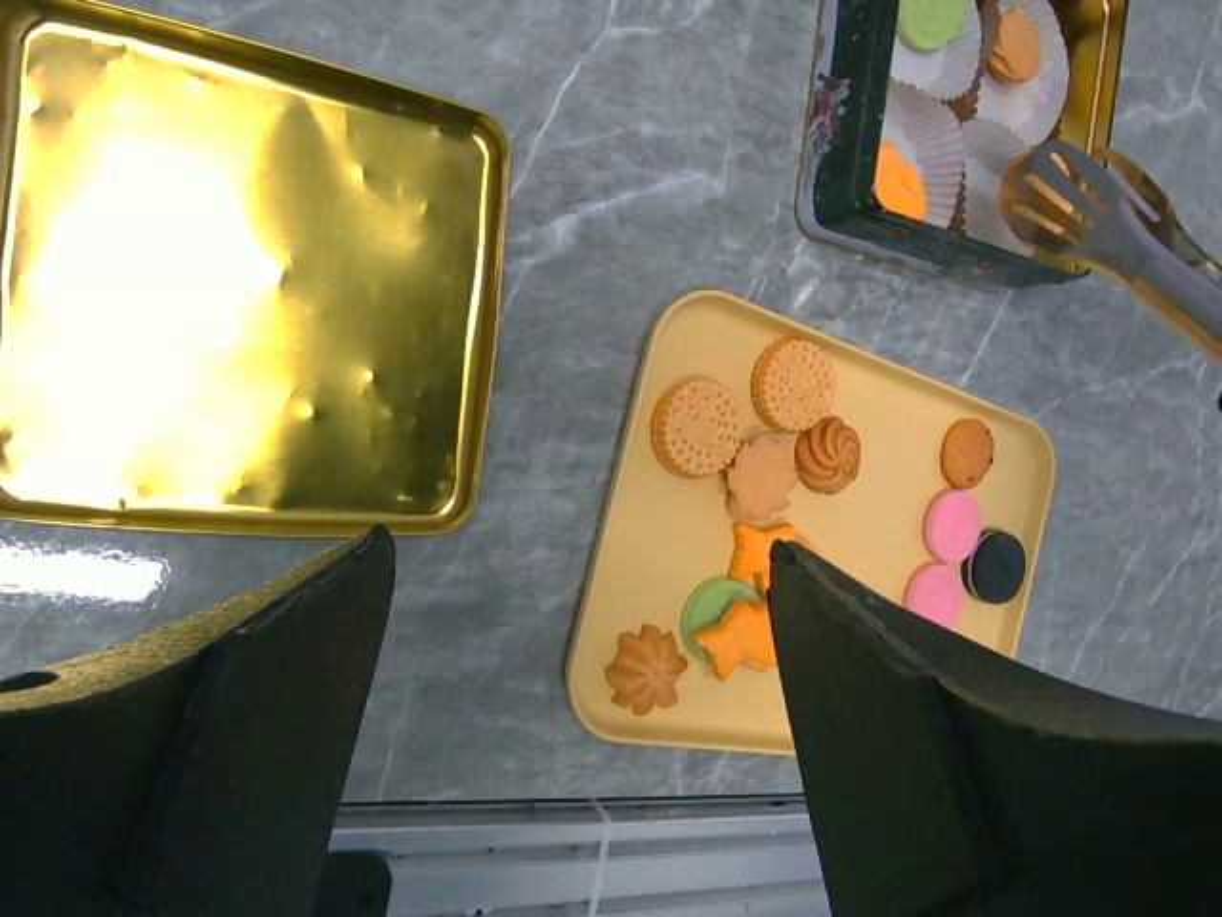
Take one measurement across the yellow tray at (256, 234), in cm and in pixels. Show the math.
Physical size ≈ 18.0 cm
Edges: (233, 532), (256, 47)
Size in pixels = √((256 − 233)² + (532 − 47)²) = 486 px
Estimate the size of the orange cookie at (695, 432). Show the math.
Physical size ≈ 4.7 cm
Edges: (695, 377), (695, 476)
Size in pixels = 476 − 377 = 99 px
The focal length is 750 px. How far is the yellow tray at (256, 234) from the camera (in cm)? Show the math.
Distance from the camera = focal length × physical size ÷ size in pixels = 750 × 18.0 ÷ 486 = 27.8 cm
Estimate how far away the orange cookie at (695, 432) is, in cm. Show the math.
Distance from the camera = focal length × physical size ÷ size in pixels = 750 × 4.7 ÷ 99 = 35.6 cm
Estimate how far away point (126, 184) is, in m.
0.26
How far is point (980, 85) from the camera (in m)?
0.41
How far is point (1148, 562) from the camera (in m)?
0.56
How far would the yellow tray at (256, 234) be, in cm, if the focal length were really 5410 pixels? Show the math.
Distance from the camera = focal length × physical size ÷ size in pixels = 5410 × 18.0 ÷ 486 = 200.4 cm
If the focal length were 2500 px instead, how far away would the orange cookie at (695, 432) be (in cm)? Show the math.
Distance from the camera = focal length × physical size ÷ size in pixels = 2500 × 4.7 ÷ 99 = 118.7 cm
